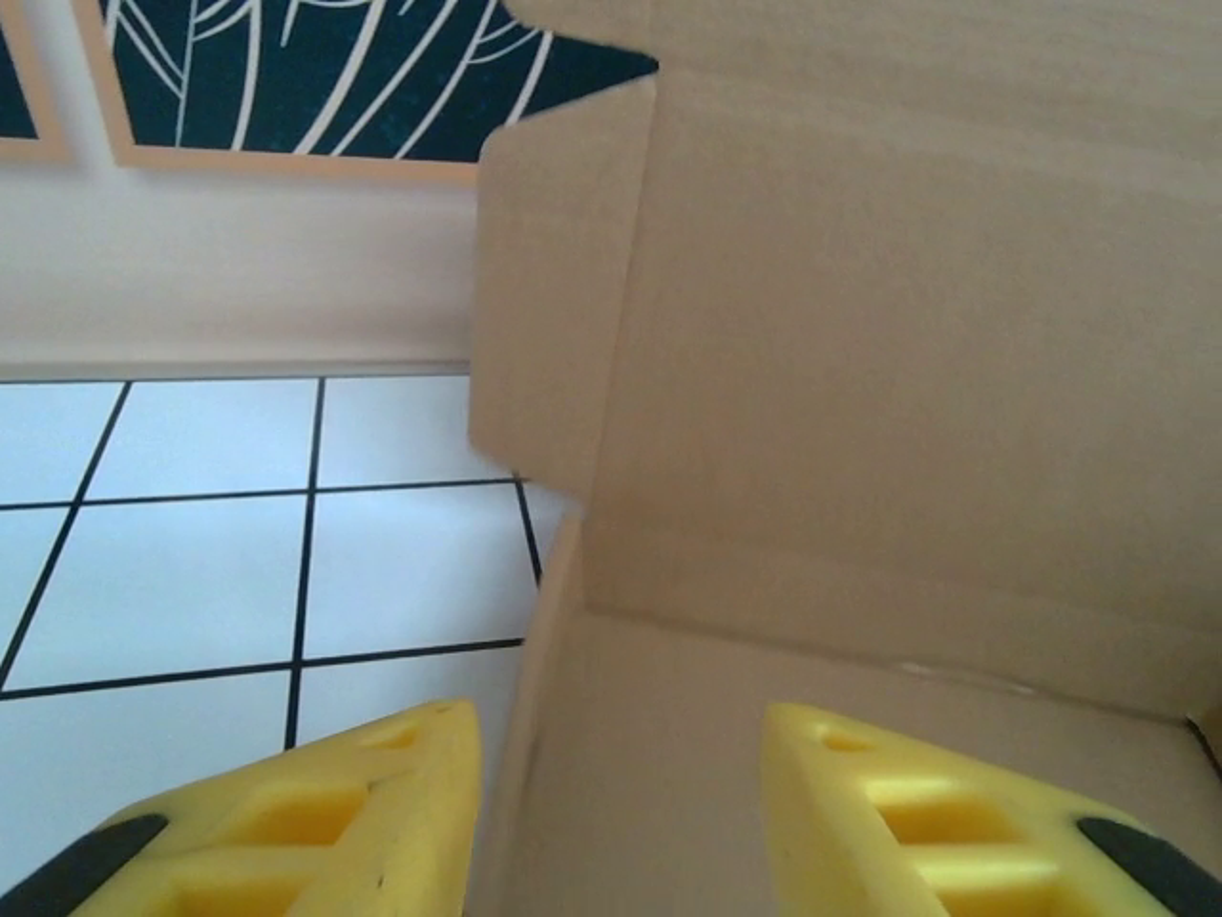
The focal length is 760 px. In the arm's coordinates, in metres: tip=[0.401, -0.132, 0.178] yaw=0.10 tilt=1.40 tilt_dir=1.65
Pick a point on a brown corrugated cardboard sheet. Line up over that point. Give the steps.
Brown corrugated cardboard sheet: at (850, 314)
Going straight down, the gripper lands: below the picture
Gap right in the picture ≈ 0.074 m
Gap up in the picture ≈ 0.161 m
Picture right, in the arm's axes = (cos(yaw), sin(yaw)) = (cos(0.10), sin(0.10)) = (0.995, 0.100)
Picture up, in the arm's axes = (-sin(yaw), cos(yaw)) = (-0.100, 0.995)
Move = gap right · picture right + gap up · picture up = 0.074 · (0.995, 0.100) + 0.161 · (-0.100, 0.995) = (0.058, 0.168) m
Goal = tip + move = (0.401, -0.132) + (0.058, 0.168) = (0.459, 0.036) m
Distance to move = √(0.058² + 0.168²) = 0.178 m
Already lined up (within 0.02 m)? 0.178 ≥ 0.02, so no
